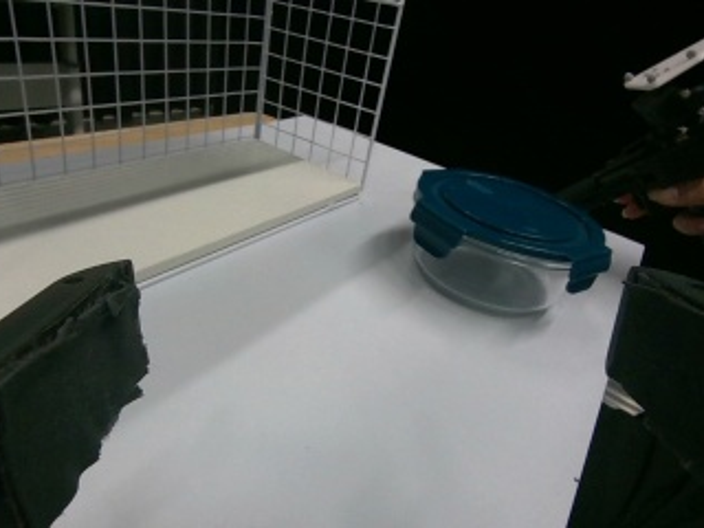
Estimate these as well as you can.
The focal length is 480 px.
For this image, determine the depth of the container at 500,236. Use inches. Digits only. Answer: 13.0
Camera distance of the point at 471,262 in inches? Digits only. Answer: 13.6
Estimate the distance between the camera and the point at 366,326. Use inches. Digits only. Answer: 12.6
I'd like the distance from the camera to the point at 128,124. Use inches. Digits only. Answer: 20.8
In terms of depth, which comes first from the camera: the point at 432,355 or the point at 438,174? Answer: point at 432,355
